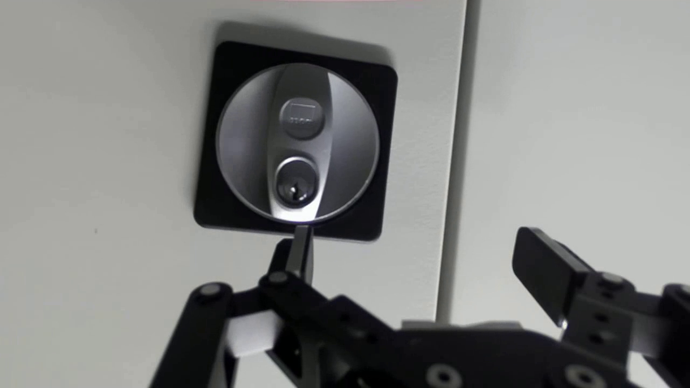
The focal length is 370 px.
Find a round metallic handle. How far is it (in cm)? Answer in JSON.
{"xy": [298, 140], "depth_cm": 16.0}
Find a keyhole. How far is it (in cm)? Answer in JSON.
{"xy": [296, 188], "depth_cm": 16.3}
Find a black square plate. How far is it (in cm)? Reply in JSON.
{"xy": [213, 208], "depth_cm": 16.7}
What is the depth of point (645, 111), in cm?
20.1
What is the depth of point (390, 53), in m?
0.183
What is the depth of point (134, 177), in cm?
16.6
